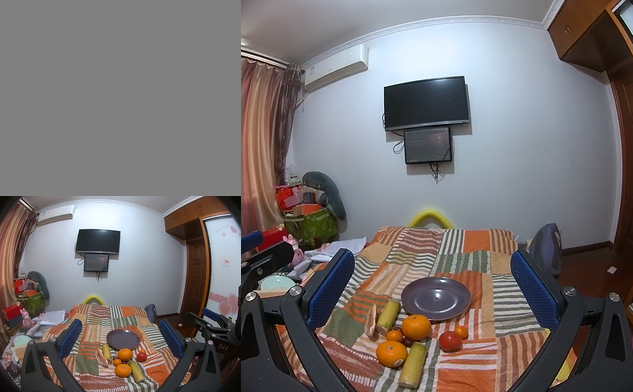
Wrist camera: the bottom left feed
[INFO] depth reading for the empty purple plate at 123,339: 49.8 cm
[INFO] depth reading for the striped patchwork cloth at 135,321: 71.2 cm
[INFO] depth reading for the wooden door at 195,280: 157.0 cm
